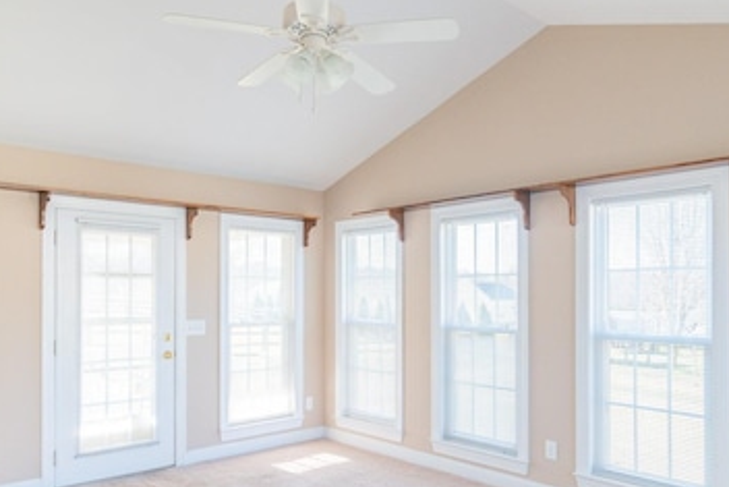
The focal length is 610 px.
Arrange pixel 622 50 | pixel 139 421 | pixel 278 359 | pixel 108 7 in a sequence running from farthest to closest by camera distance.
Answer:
pixel 278 359, pixel 139 421, pixel 622 50, pixel 108 7

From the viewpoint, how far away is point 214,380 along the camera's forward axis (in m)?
5.29

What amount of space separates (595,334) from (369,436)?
2.39m

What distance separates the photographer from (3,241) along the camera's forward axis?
4.23 meters

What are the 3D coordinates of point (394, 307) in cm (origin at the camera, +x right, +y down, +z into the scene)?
(26, 58, 540)

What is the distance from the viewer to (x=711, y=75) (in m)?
3.60

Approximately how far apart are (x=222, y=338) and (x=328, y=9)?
3.59 m

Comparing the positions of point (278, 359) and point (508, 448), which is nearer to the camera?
point (508, 448)

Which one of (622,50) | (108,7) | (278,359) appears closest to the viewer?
(108,7)

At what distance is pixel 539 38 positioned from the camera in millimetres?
4408

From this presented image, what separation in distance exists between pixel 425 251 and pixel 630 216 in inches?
67.4

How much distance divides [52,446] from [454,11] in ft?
13.5

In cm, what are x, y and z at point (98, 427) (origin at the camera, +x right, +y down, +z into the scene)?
(-205, 143, 462)

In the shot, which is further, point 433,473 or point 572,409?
point 433,473

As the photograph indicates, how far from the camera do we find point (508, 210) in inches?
180

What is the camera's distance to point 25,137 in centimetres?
427

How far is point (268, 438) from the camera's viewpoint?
5.60m

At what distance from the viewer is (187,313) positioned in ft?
16.9

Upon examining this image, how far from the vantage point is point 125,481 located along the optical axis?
180 inches

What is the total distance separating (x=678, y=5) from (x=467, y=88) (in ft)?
5.71

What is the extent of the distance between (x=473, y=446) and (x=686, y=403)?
1.63 m

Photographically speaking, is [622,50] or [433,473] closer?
[622,50]

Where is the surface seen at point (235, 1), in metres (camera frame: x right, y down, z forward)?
(-0.72, -1.33, 3.42)
